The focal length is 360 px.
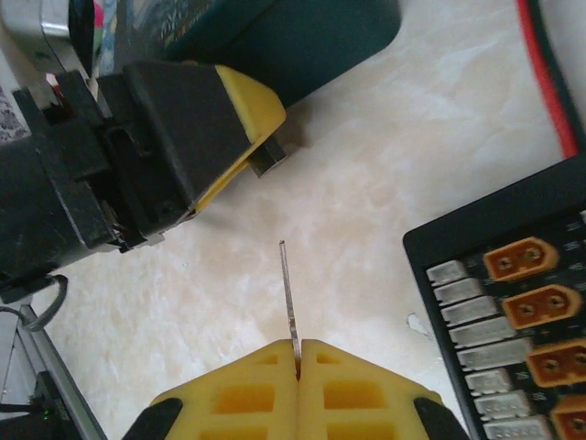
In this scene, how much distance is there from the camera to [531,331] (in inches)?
4.06

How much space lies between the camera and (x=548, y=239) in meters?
0.10

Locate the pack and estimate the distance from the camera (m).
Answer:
(513, 275), 0.098 m

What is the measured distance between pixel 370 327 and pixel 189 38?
14.8 centimetres

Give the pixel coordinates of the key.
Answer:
(287, 284)

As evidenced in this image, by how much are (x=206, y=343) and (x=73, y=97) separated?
0.17 m

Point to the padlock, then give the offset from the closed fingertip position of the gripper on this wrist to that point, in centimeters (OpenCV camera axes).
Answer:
[269, 159], offset (-1.2, -6.8, 8.6)

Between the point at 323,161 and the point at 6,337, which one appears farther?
the point at 6,337

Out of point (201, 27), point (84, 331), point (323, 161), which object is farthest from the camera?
point (84, 331)

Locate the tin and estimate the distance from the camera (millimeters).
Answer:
(311, 37), 160 millimeters

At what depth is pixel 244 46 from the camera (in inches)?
6.39

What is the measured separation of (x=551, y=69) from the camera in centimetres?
11.3

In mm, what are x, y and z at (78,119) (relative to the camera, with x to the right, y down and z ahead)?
(-72, -35, 120)

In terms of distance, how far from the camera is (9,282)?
137 millimetres

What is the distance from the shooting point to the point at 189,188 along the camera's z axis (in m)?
0.14

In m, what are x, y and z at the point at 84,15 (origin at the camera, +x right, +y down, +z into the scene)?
(-0.101, -0.101, 0.172)

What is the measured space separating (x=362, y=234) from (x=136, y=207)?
9.6 cm

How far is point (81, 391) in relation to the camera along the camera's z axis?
0.37 m

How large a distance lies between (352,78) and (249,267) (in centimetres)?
12.0

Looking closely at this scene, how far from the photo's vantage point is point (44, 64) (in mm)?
160

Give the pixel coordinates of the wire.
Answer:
(548, 82)

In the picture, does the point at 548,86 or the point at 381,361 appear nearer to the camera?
the point at 548,86
